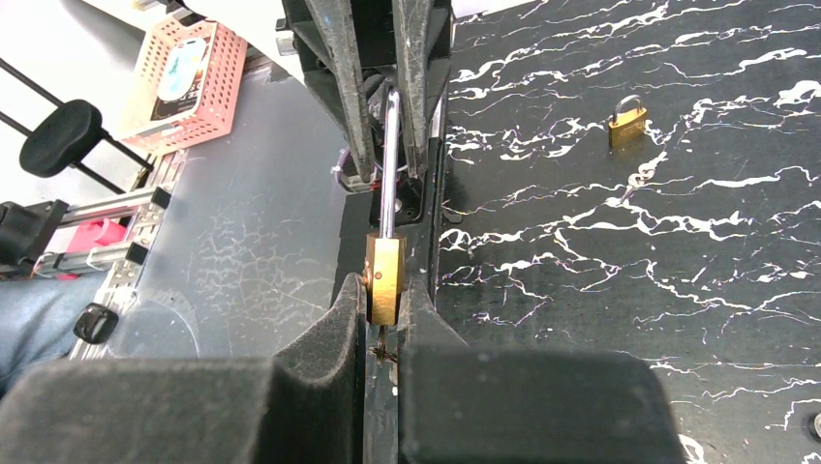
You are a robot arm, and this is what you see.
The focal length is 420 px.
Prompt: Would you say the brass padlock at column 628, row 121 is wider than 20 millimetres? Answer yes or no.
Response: Yes.

